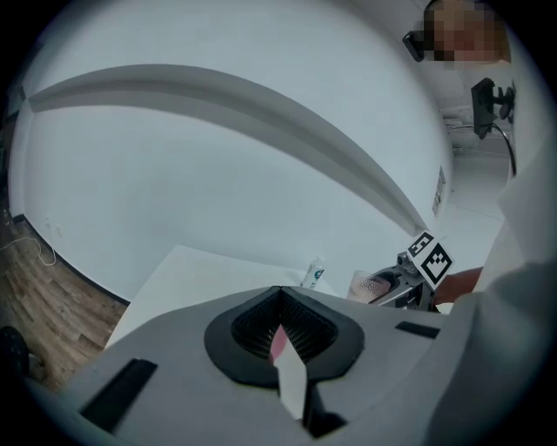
The distance between the lens and point (297,250) is 75 cm.
Point (180,273) sits 38 cm from the camera.
In camera coordinates, point (191,253) has a depth of 51 cm.
Taking depth into account, point (277,322) and point (164,269) are 48 cm apart.
